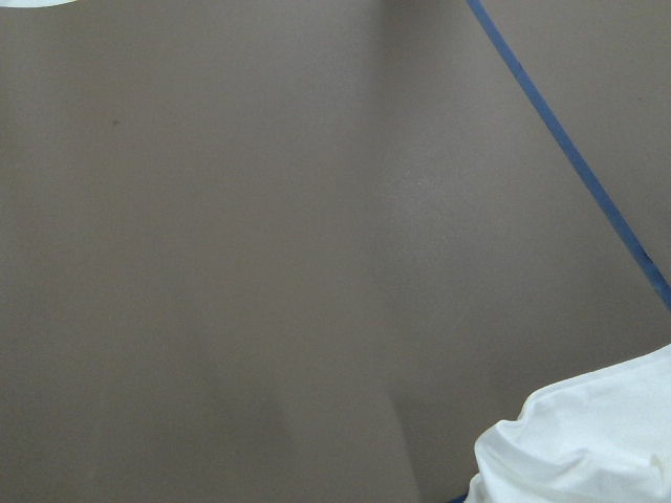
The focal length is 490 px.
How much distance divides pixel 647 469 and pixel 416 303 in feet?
0.475

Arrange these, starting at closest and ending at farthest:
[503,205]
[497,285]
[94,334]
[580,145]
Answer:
[94,334]
[497,285]
[503,205]
[580,145]

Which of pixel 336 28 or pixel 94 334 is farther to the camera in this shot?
pixel 336 28

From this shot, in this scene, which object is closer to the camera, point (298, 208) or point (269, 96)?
point (298, 208)

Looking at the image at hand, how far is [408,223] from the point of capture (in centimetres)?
30.3

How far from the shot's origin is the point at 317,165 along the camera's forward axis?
315 millimetres

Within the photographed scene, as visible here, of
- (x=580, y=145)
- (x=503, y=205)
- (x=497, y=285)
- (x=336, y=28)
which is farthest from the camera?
(x=336, y=28)

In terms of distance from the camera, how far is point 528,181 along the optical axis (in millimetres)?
319

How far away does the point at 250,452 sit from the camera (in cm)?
24.9

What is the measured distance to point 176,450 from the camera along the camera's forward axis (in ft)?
0.813

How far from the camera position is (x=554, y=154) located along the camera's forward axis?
0.328 metres

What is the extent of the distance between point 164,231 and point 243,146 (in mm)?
75

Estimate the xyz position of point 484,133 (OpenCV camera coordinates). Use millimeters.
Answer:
(101, -82, 331)

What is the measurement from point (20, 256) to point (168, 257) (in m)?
0.085

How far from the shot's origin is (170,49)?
34.4 cm

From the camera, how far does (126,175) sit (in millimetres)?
305

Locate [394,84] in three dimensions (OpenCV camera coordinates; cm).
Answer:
(4.1, -12.0, 34.3)

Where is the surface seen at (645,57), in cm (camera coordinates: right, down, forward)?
(23.3, -14.9, 36.5)

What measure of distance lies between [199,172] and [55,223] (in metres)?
0.090

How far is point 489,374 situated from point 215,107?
24.1 centimetres

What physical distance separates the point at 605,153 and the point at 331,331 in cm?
22.4

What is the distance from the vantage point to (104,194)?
11.78 inches
